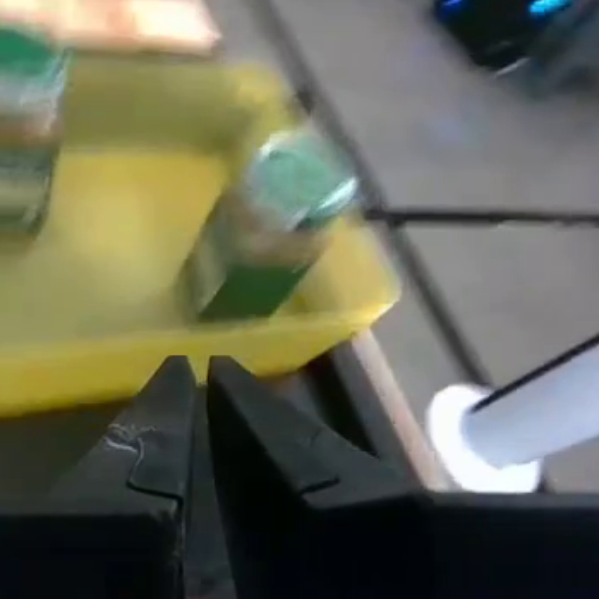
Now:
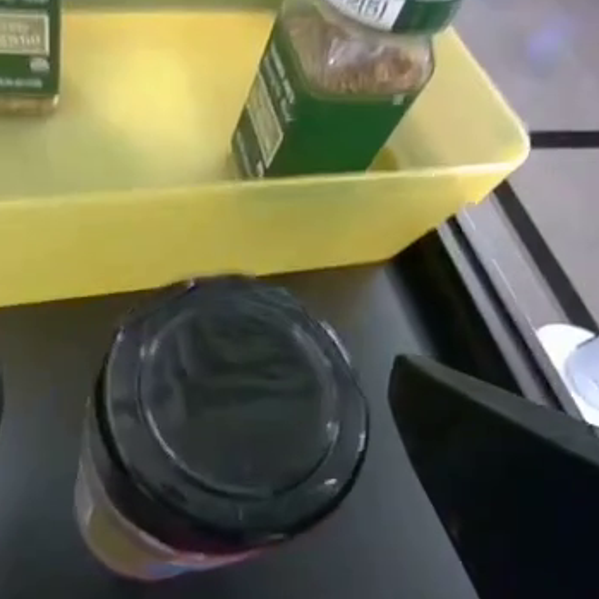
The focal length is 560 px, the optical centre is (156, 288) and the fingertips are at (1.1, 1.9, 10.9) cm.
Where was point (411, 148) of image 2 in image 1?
[316, 290]
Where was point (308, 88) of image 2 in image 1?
[237, 257]
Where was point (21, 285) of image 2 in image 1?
[17, 405]
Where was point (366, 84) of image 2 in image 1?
[277, 258]
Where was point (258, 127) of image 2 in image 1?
[201, 272]
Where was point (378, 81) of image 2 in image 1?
[285, 257]
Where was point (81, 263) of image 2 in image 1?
[66, 389]
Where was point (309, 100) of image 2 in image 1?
[237, 266]
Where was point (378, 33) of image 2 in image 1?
[285, 232]
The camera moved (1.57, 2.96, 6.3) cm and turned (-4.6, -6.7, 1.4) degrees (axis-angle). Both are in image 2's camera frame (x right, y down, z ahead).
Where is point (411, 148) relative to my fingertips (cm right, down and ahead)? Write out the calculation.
Same point in image 1: (316, 290)
Lens distortion: small
Without the rotation = (316, 290) rotated by (4.6, 6.7, -1.4) degrees = (390, 239)
Parallax in y = 239 − 148 = 91 px
Pixels from centre = 239 − 288 = -49 px
Depth = (focal length × move down − pixels from centre × move ahead) ÷ parallax = (560 × 2.96 − (-49) × 6.3) ÷ 91 = (1657.6 − (-308.7)) ÷ 91 = 1966.3 ÷ 91 = 21.6 cm
Right of the camera = (x − centre x) × depth ÷ focal length = (411 − 156) × 21.6 ÷ 560 = 9.8 cm
Down from the camera = (y − centre y) × depth ÷ focal length = (148 − 288) × 21.6 ÷ 560 = -5.4 cm
From the fingertips = (right, down, depth) − fingertips = (9.8, -5.4, 21.6) − (1.1, 1.9, 10.9) = (8.7, -7.3, 10.7) cm
Between the fingers? no
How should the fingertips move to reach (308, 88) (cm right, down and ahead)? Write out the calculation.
Same point in image 1: (237, 257)
Lens distortion: small
Without the rotation = (237, 257) rotated by (4.6, 6.7, -1.4) degrees = (305, 207)
Parallax in y = 207 − 88 = 119 px
Pixels from centre = 207 − 288 = -81 px
Depth = (focal length × move down − pixels from centre × move ahead) ÷ parallax = (560 × 2.96 − (-81) × 6.3) ÷ 119 = (1657.6 − (-510.3)) ÷ 119 = 2167.9 ÷ 119 = 18.2 cm
Right of the camera = (x − centre x) × depth ÷ focal length = (308 − 156) × 18.2 ÷ 560 = 4.9 cm
Down from the camera = (y − centre y) × depth ÷ focal length = (88 − 288) × 18.2 ÷ 560 = -6.5 cm
From the fingertips = (right, down, depth) − fingertips = (4.9, -6.5, 18.2) − (1.1, 1.9, 10.9) = (3.8, -8.4, 7.3) cm
Between the fingers? no
